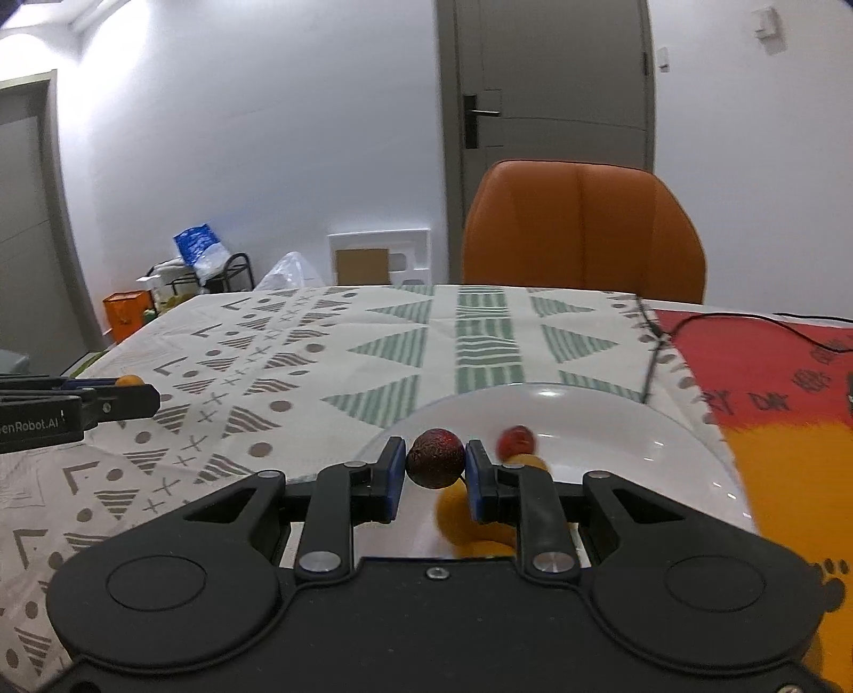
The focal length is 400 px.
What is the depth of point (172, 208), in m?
1.693
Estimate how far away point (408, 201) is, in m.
1.584
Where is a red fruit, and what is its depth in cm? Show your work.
Pixel: (516, 441)
Endpoints: (496, 447), (534, 437)
Apparent size = sqrt((534 - 496)^2 + (447 - 437)^2) = 39 px
Real size ≈ 2.3 cm
Distance from the camera = focal length * real size / apparent size = 400 * 2.3 / 39 = 23.6 cm
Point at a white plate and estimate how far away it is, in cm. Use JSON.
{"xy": [585, 429], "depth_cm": 22.7}
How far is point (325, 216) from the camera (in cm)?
165.5
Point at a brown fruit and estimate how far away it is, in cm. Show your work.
Pixel: (436, 453)
Endpoints: (421, 485), (451, 433)
Apparent size = sqrt((451 - 421)^2 + (485 - 433)^2) = 60 px
Real size ≈ 2.0 cm
Distance from the camera = focal length * real size / apparent size = 400 * 2.0 / 60 = 13.3 cm
